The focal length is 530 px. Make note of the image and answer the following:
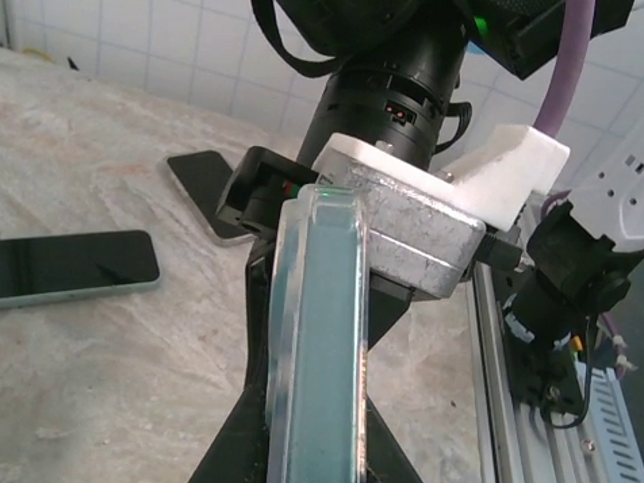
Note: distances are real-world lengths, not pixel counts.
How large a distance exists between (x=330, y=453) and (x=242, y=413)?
0.067 feet

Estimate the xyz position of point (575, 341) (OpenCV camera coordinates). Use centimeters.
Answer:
(26.5, 10.4, 56.7)

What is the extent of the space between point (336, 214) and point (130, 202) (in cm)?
52.1

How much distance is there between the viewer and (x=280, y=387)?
2.70 inches

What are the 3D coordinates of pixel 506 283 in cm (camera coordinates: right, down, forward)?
(20.7, 4.7, 60.7)

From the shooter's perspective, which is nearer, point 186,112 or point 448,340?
point 448,340

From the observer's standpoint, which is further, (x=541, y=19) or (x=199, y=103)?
(x=199, y=103)

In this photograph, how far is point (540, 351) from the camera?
538 millimetres

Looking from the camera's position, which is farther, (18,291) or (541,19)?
(18,291)

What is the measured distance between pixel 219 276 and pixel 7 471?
23.6 centimetres

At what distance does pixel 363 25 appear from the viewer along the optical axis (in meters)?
0.201

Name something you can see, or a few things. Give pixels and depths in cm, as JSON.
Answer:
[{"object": "phone case", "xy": [317, 349], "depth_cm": 6.9}, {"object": "mint-edged phone", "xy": [69, 268], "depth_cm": 45.6}]

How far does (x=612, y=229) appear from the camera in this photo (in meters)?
0.445

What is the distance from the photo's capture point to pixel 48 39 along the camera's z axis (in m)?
0.771

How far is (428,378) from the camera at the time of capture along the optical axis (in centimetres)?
49.0

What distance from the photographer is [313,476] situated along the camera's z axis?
0.208 feet

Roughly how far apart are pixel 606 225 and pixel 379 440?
442 millimetres

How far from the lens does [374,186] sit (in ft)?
0.451
